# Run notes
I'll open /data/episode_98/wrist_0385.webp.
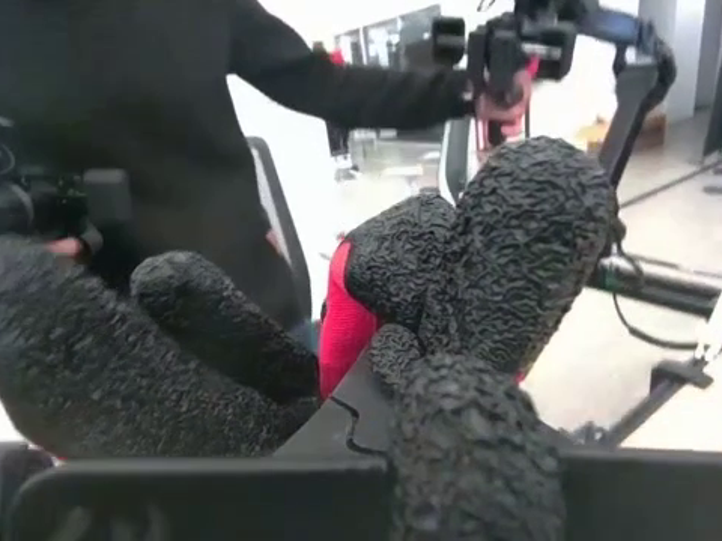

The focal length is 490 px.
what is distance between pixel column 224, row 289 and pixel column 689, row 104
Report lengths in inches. 251.3 inches
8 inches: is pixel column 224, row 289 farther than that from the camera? no
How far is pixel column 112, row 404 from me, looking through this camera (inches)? 3.3 inches
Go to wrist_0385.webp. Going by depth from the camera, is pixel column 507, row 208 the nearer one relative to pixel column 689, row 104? yes
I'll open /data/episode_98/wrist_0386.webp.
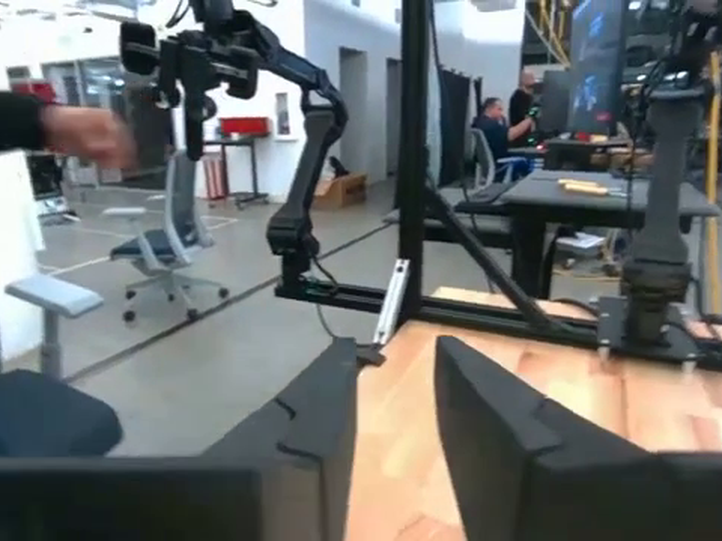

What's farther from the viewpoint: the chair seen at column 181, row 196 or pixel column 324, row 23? pixel column 324, row 23
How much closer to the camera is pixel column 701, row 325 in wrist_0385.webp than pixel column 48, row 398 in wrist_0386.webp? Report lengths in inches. 13.5 inches
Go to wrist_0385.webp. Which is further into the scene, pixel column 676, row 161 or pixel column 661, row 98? pixel column 676, row 161
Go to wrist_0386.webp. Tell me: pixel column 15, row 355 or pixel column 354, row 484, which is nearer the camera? pixel column 354, row 484
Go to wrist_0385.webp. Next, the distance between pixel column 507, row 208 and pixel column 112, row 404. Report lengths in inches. 2.9 inches
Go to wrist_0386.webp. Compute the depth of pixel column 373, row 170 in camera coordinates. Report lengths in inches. 258.6 inches
